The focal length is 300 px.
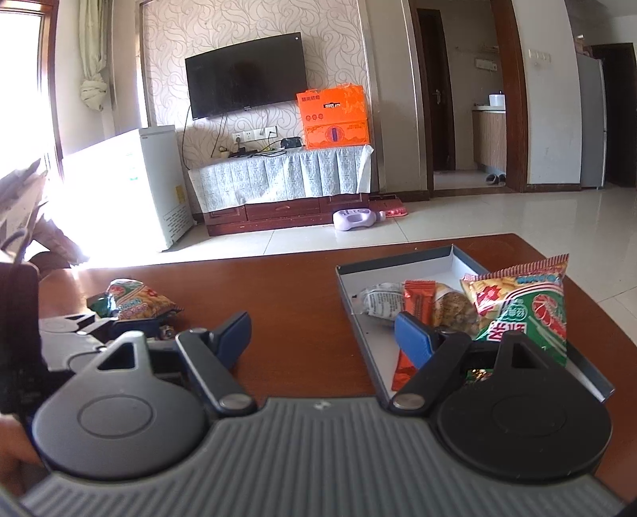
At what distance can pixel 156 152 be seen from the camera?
69.07 inches

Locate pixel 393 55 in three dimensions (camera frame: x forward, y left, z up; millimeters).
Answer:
(1851, -531, 1447)

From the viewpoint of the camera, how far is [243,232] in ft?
6.736

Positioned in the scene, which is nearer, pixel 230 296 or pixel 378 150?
pixel 230 296

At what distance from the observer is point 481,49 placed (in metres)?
2.732

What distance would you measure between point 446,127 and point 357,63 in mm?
1831

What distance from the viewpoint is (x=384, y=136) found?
83.52 inches

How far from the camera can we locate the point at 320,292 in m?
0.404

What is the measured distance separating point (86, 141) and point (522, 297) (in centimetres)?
299.5

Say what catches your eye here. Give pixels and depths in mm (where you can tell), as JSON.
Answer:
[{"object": "orange stick pack", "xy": [417, 306]}, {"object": "brown nut packet", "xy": [454, 309], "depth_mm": 279}, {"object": "chip bag", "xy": [135, 300], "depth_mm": 333}, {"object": "pale crinkled wrapper", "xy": [382, 300], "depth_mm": 301}, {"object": "box", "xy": [398, 264], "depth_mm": 394}]

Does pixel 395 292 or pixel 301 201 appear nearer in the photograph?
pixel 395 292

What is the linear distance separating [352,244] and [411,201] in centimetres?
88.9

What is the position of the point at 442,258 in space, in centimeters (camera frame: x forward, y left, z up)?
(39.9, -17.0, -1.7)

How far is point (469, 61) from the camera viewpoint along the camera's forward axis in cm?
282.8

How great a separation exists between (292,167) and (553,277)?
1.765 metres

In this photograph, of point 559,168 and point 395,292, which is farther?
point 559,168

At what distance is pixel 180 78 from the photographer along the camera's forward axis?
196.1cm

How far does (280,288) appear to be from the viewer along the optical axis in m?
0.428
